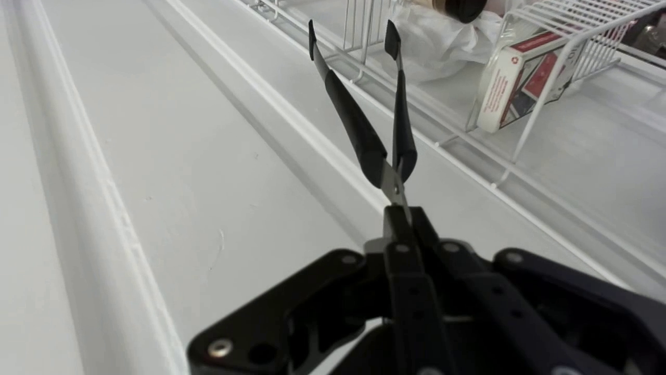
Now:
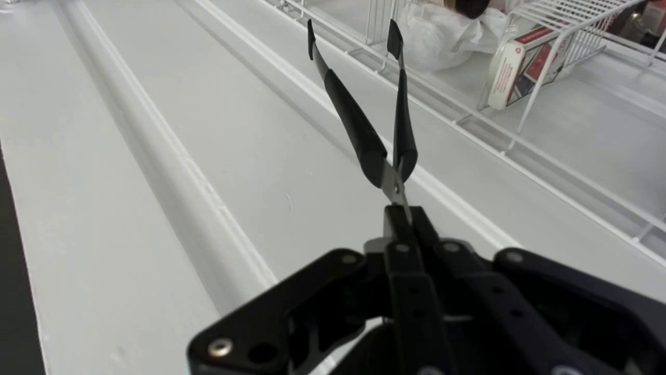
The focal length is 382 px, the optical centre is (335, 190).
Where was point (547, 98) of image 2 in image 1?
[550, 118]
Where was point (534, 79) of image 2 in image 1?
[534, 96]
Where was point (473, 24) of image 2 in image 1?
[466, 29]
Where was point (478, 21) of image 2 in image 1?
[472, 26]
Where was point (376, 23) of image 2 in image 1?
[355, 26]
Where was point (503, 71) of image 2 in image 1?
[496, 86]
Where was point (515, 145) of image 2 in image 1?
[510, 176]
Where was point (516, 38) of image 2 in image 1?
[513, 45]
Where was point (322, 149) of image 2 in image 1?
[275, 173]
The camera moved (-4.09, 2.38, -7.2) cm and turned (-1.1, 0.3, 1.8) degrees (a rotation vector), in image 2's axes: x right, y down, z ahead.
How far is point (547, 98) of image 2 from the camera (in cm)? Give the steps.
In image 1: (550, 118)
Lens distortion: small
Corrected for the turn = (550, 118) rotated by (1.1, -0.3, -1.8) degrees = (546, 104)
Shift in y = 104 - 98 = 6 px, too small to triangulate
Estimated depth ≈ 46.7 cm
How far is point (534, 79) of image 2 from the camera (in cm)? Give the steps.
In image 1: (534, 96)
Lens distortion: small
Corrected for the turn = (534, 96) rotated by (1.1, -0.3, -1.8) degrees = (529, 82)
Shift in x = 529 - 534 = -5 px, too small to triangulate
Estimated depth ≈ 37.2 cm
